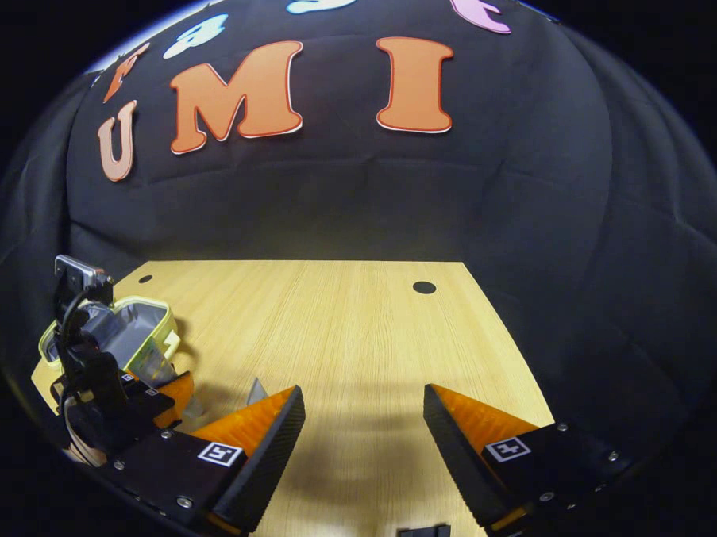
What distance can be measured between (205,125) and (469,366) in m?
0.789

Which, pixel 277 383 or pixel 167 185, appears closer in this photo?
pixel 277 383

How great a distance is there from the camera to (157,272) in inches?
25.41

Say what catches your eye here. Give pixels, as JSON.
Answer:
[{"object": "case", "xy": [145, 332]}]

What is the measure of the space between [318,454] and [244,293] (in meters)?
0.442

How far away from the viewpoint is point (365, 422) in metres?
0.272

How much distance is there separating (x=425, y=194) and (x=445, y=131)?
0.181 m

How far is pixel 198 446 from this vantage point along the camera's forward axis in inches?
2.32

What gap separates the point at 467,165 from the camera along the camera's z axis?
501mm

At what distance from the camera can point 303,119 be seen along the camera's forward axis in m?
0.444

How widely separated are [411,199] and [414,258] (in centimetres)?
19.6

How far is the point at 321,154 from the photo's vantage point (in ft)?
1.646

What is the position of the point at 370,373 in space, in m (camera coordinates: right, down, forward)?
(0.018, 0.179, 0.354)

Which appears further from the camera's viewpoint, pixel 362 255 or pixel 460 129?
pixel 362 255

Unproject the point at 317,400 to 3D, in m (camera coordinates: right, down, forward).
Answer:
(-0.057, 0.206, 0.303)

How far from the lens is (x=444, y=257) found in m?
0.677

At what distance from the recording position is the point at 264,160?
506mm

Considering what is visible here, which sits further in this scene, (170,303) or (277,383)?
(170,303)
